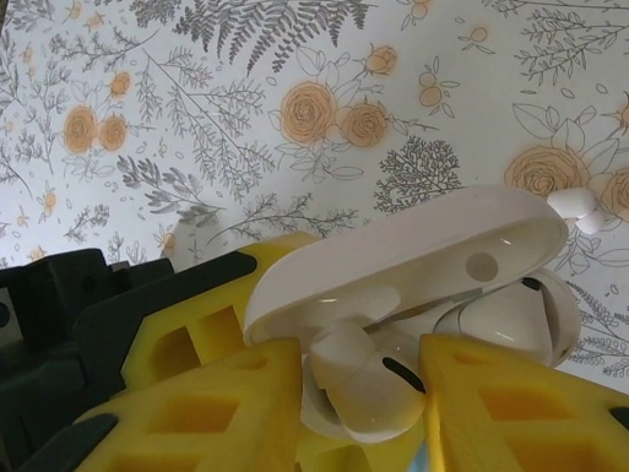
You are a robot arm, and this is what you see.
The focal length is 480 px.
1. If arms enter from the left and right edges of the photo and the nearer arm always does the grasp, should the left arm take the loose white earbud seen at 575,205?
no
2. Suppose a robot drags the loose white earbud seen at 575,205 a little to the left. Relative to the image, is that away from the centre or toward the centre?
toward the centre
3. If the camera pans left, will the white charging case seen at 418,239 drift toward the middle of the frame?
no
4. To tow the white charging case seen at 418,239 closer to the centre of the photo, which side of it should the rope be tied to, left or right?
left
